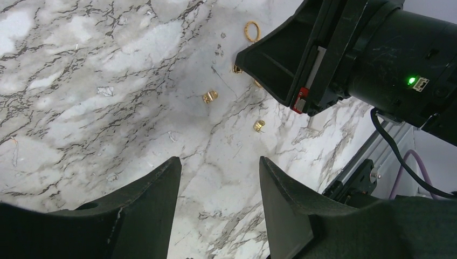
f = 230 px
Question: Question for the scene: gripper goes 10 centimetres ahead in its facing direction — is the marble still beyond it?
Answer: No.

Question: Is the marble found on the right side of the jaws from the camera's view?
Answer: No.

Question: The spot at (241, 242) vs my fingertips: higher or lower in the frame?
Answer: Lower.

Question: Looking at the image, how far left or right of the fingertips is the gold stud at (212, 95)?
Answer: Left 1.0 centimetres.

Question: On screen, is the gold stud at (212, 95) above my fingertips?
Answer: Yes.

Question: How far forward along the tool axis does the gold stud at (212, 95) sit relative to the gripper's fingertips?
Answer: 9.4 centimetres.

